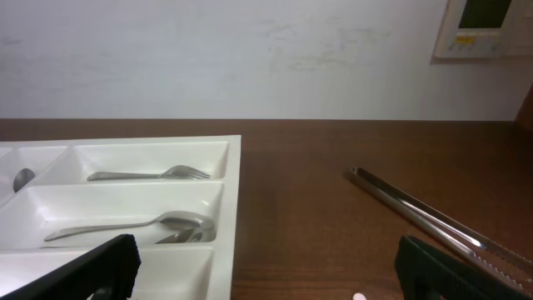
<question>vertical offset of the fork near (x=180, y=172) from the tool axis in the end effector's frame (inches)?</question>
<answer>down 5 in</answer>
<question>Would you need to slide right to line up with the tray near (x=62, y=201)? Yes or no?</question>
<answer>no</answer>
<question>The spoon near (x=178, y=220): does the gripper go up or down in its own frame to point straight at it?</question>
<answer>down</answer>
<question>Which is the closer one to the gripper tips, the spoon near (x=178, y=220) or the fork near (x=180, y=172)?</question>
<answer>the spoon</answer>
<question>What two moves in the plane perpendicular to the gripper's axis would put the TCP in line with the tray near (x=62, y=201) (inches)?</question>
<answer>left 10 in, down 5 in</answer>
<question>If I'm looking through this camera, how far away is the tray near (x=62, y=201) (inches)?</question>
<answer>13 in</answer>
